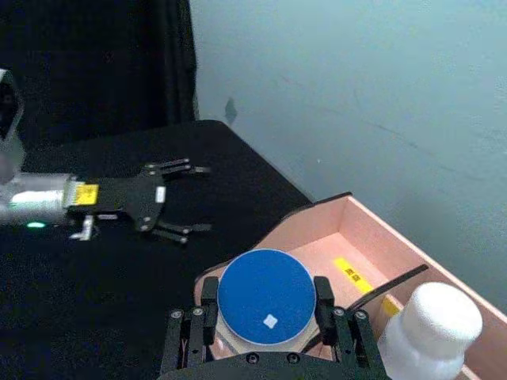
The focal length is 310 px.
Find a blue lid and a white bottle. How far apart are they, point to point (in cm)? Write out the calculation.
Blue lid: pixel (266, 290), depth ≈ 15.3 cm
White bottle: pixel (425, 340), depth ≈ 17.1 cm
Offset across the image ≈ 9.5 cm
Depth offset = 17.1 − 15.3 = 1.8 cm
Distance = √(offset across the image² + depth offset²) = √(9.5² + 1.8²) = 9.7 cm
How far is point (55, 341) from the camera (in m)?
0.337
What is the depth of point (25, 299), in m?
0.376
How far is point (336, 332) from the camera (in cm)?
13.1
